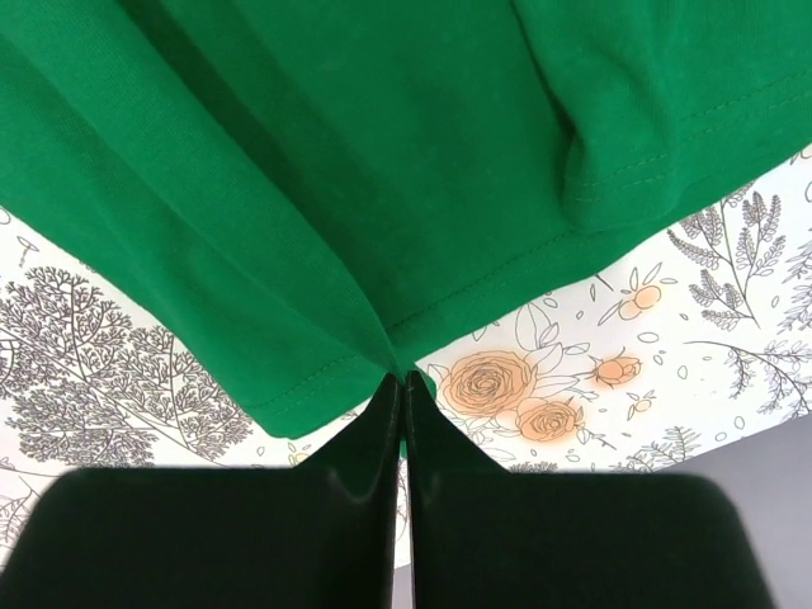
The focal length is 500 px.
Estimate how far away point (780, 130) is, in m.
0.145
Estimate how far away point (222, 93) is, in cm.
12.9
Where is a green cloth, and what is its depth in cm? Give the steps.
Pixel: (327, 187)
Edges: (22, 218), (679, 218)
Span in pixels = 679 - 22 = 657 px
True span ≈ 20.2 cm
Depth = focal length · true span / span in pixels = 500 · 20.2 / 657 = 15.4 cm
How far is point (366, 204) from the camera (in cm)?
15.2
